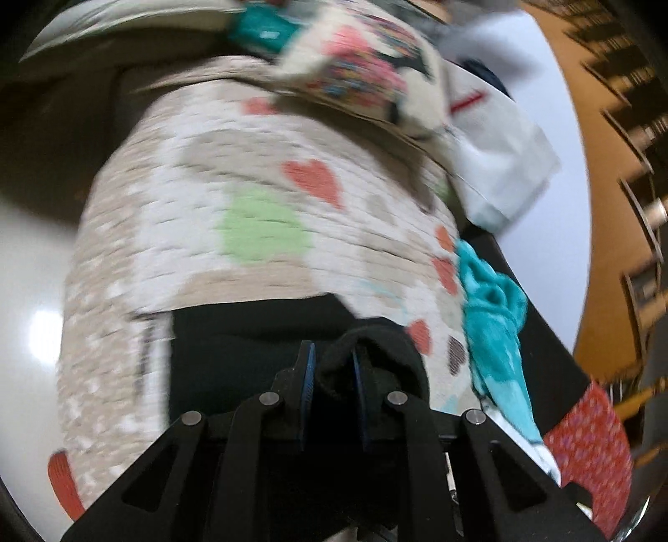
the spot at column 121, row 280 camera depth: 134 mm
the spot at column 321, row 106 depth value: 319 mm
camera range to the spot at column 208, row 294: 167 mm
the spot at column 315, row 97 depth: 277 mm
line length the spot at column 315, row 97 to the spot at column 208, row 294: 283 mm
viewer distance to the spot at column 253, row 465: 49 mm
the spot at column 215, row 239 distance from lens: 186 mm
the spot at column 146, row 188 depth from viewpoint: 163 mm
